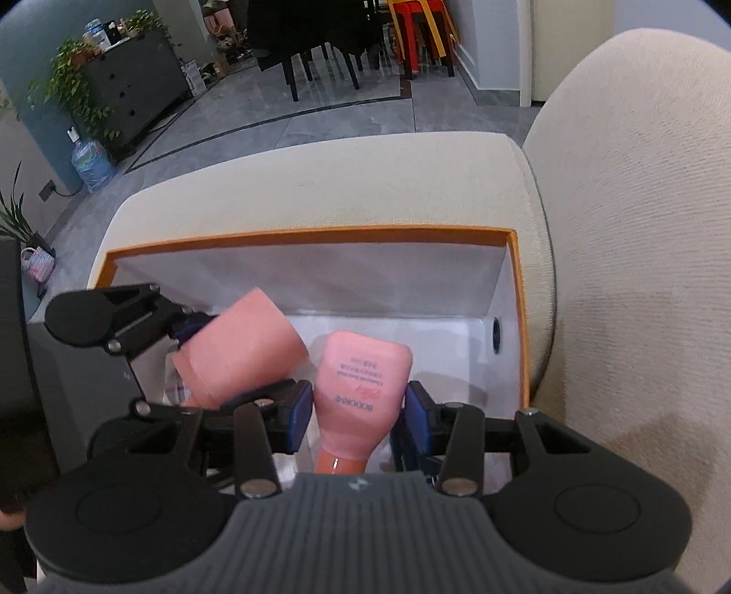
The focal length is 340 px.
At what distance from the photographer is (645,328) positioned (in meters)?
0.156

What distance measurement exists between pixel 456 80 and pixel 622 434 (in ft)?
6.655

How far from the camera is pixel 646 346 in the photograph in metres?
0.153

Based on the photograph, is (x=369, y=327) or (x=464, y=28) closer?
(x=369, y=327)

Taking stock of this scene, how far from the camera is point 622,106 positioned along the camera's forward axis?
17.6 cm

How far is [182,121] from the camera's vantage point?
2.226 metres

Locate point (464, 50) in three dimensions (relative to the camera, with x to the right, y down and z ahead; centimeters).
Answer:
(56.2, -138.8, 139.7)

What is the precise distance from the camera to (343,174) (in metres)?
0.380

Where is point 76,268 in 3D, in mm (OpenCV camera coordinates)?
(-1598, -228, 1425)

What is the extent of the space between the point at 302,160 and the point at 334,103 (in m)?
1.556

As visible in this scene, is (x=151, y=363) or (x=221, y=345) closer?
(x=221, y=345)

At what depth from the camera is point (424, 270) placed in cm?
22.5

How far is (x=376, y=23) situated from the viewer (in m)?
1.501

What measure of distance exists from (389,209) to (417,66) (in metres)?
1.849

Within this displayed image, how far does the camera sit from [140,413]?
0.433 feet

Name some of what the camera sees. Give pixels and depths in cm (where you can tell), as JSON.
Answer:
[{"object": "box", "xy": [320, 238]}, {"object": "cup", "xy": [238, 361], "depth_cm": 18.2}, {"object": "pink bottle", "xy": [361, 389]}, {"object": "cream sofa", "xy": [631, 229], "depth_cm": 17.7}]

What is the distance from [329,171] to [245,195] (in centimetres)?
10.9

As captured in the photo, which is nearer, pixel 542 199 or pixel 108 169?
pixel 542 199
